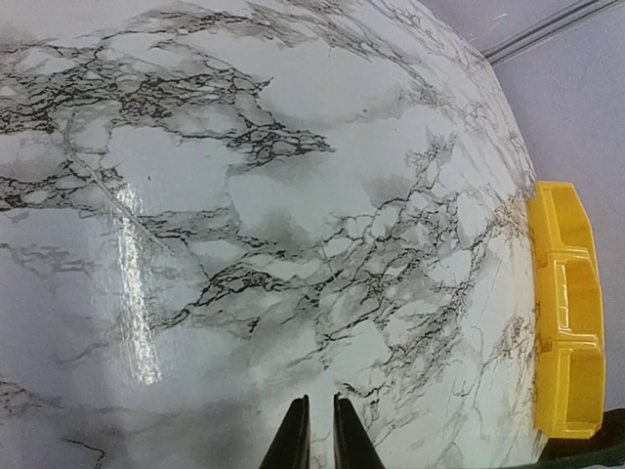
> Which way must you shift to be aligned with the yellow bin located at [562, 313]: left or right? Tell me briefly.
The yellow bin located at [562, 313] lies to the gripper's right.
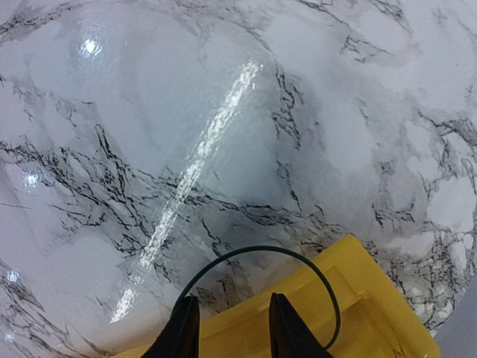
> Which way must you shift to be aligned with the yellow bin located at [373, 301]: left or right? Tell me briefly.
The yellow bin located at [373, 301] lies to the gripper's right.
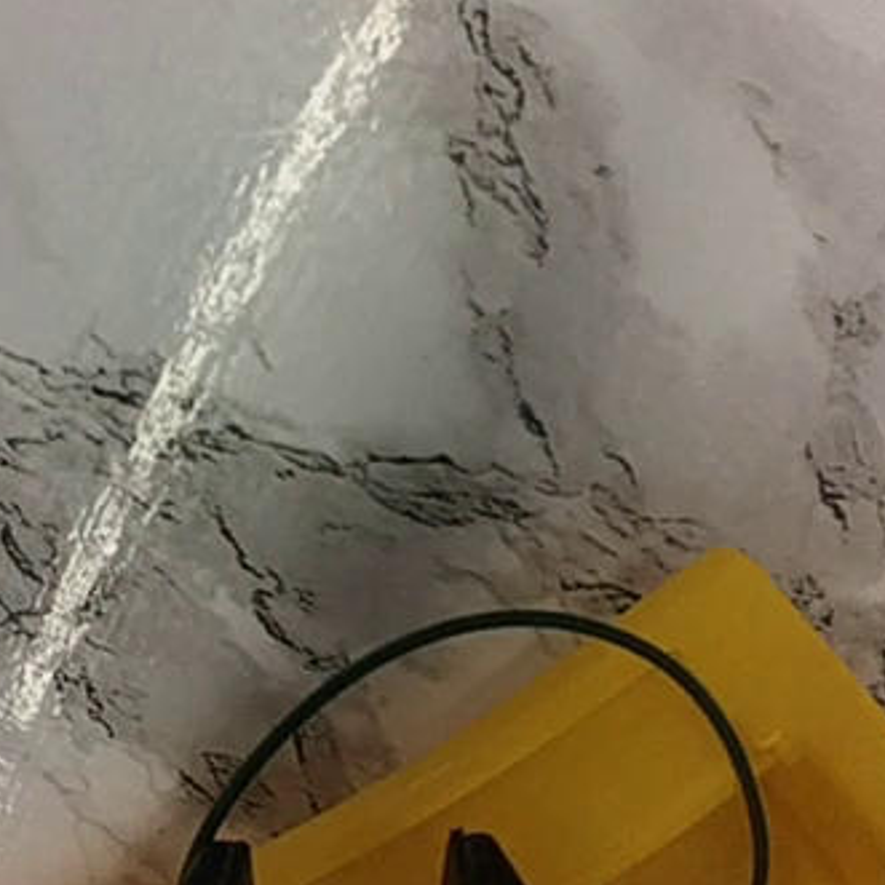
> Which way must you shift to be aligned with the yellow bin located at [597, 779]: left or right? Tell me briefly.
The yellow bin located at [597, 779] lies to the gripper's right.
